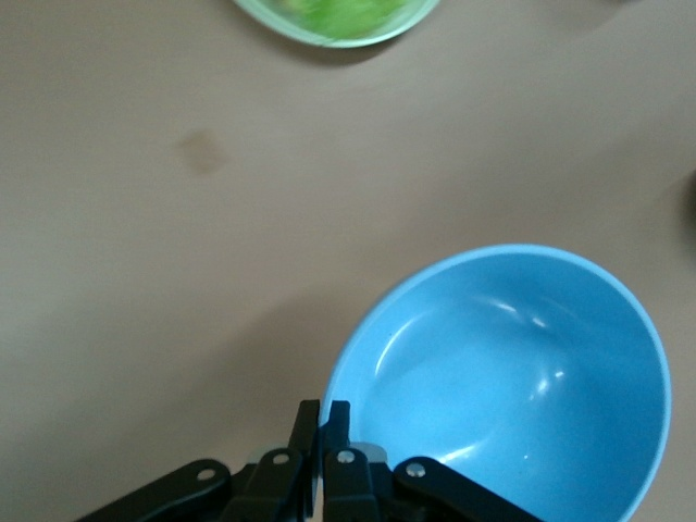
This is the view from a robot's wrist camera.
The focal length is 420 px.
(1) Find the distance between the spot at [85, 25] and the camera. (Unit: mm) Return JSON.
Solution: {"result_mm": 289}
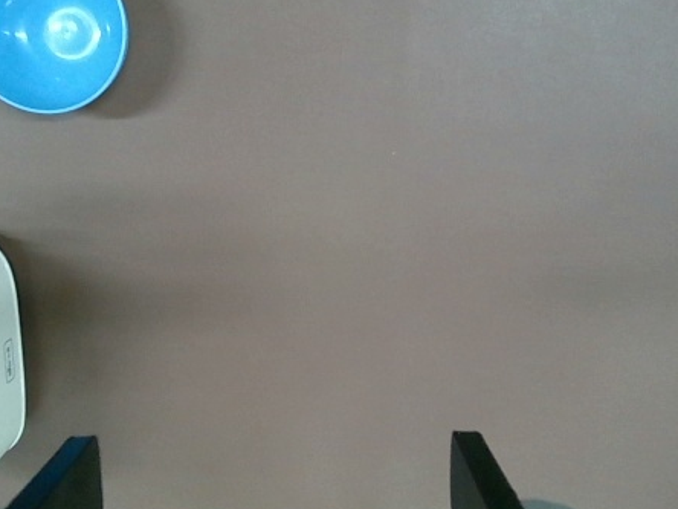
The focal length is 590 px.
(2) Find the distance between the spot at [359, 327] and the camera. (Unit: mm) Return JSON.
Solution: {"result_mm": 583}
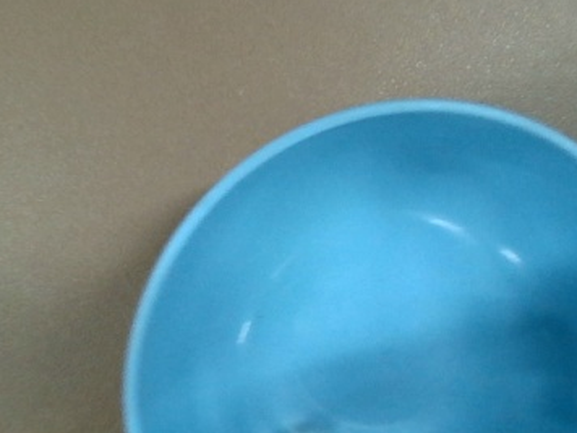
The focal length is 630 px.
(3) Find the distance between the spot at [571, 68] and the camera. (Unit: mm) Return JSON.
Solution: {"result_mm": 195}
